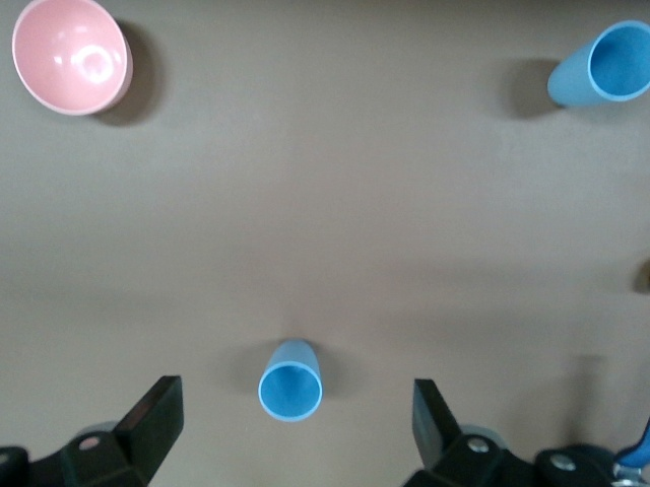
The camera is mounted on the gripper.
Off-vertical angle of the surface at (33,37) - 34 degrees
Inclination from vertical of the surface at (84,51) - 78 degrees
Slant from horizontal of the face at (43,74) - 54 degrees
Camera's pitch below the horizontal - 80 degrees
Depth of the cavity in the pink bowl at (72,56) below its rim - 0.046 m
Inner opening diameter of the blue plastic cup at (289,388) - 0.071 m
